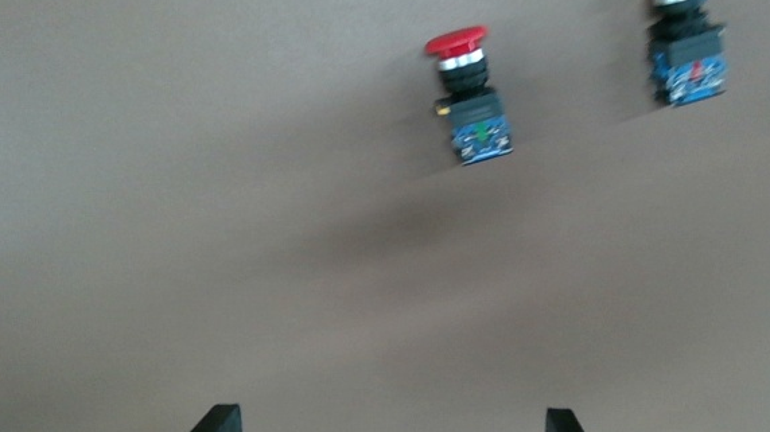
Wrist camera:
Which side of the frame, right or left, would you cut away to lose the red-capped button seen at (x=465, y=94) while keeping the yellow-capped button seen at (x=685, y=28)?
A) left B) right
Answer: A
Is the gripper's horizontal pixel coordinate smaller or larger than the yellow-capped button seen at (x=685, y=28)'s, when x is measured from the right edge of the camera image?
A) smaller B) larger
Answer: B
